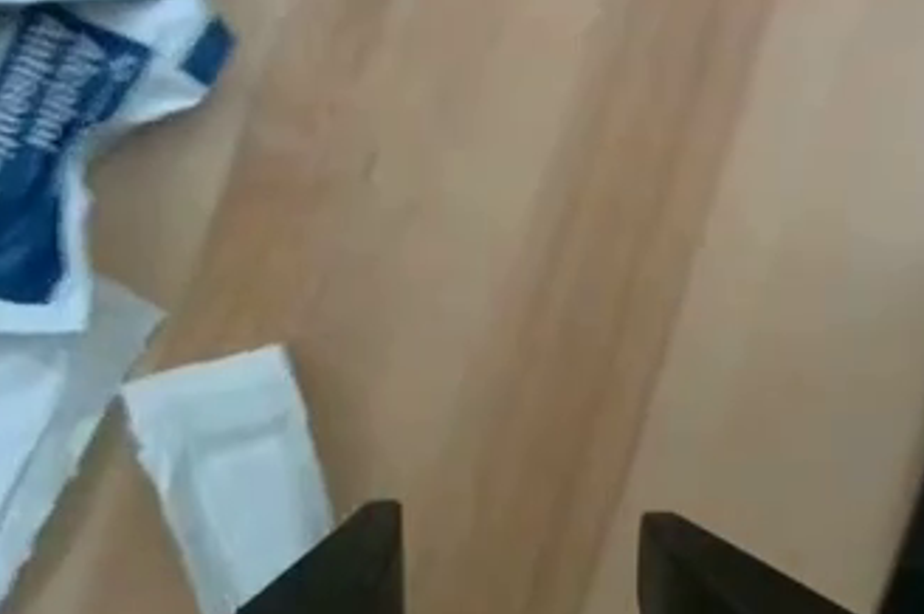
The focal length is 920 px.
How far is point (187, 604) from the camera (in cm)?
13.1
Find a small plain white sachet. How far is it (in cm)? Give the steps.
Pixel: (223, 468)
Edges: (161, 509), (313, 449)
Span in the image = √((313 - 161)² + (509 - 449)²) = 163 px
Actual span ≈ 2.2 cm
Distance = focal length · actual span / span in the image = 920 · 2.2 / 163 = 12.4 cm
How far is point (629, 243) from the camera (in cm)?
14.7
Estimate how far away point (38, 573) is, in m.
0.12
